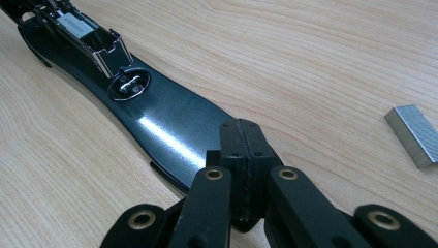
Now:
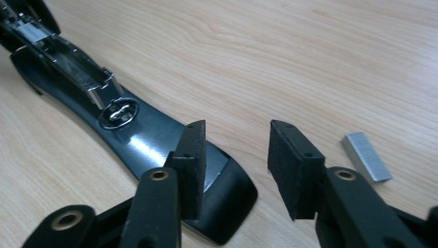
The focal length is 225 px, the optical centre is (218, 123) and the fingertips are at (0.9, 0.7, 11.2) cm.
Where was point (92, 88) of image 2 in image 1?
[97, 51]
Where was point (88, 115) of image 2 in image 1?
[96, 86]
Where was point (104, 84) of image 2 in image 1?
[111, 47]
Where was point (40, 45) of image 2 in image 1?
[44, 10]
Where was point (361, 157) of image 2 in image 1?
[413, 134]
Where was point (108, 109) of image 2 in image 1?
[118, 79]
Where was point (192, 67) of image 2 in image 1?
[209, 36]
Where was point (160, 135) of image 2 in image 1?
[175, 108]
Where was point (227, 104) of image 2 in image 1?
[249, 75]
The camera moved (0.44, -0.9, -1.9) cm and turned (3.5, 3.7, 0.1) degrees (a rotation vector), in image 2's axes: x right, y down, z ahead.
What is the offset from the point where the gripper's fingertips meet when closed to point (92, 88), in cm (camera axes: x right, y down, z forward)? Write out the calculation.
Match in image 1: (97, 51)
Lens distortion: small
Without the rotation = (97, 51) rotated by (-3.5, -3.7, -0.1) degrees = (80, 64)
Shift in y = 64 - 88 = -24 px
Pixels from centre = 64 - 123 = -59 px
Depth = (focal length × move down - pixels from centre × move ahead) / shift = (225 × (-0.9) - (-59) × (-1.9)) / (-24) = (-202.5 - 112.1) / (-24) = -314.6 / (-24) = 13.1 cm
Right of the camera = (x - centre x) × depth / focal length = (92 - 218) × 13.1 / 225 = -7.3 cm
Down from the camera = (y - centre y) × depth / focal length = (88 - 123) × 13.1 / 225 = -2.0 cm
Offset = (right, down, depth) - fingertips = (-7.3, -2.0, 13.1) - (0.9, 0.7, 11.2) = (-8.2, -2.7, 1.9) cm
Between the fingers? no
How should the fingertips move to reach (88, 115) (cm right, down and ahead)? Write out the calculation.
Match in image 1: (96, 86)
Lens distortion: small
Without the rotation = (96, 86) rotated by (-3.5, -3.7, -0.1) degrees = (78, 99)
Shift in y = 99 - 115 = -16 px
Pixels from centre = 99 - 123 = -24 px
Depth = (focal length × move down - pixels from centre × move ahead) / shift = (225 × (-0.9) - (-24) × (-1.9)) / (-16) = (-202.5 - 45.6) / (-16) = -248.1 / (-16) = 15.5 cm
Right of the camera = (x - centre x) × depth / focal length = (88 - 218) × 15.5 / 225 = -9.0 cm
Down from the camera = (y - centre y) × depth / focal length = (115 - 123) × 15.5 / 225 = -0.6 cm
Offset = (right, down, depth) - fingertips = (-9.0, -0.6, 15.5) - (0.9, 0.7, 11.2) = (-9.9, -1.3, 4.3) cm
Between the fingers? no
